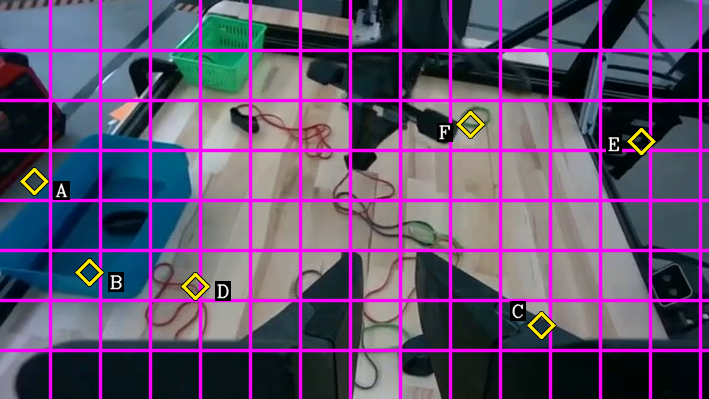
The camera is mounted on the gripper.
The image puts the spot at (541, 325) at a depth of 63 millimeters.
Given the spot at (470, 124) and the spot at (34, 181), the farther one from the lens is the spot at (34, 181).
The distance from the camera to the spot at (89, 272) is 394 millimeters.
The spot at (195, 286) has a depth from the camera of 396 millimeters.
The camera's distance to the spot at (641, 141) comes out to 750 millimeters.
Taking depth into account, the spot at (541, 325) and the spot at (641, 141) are 905 millimeters apart.
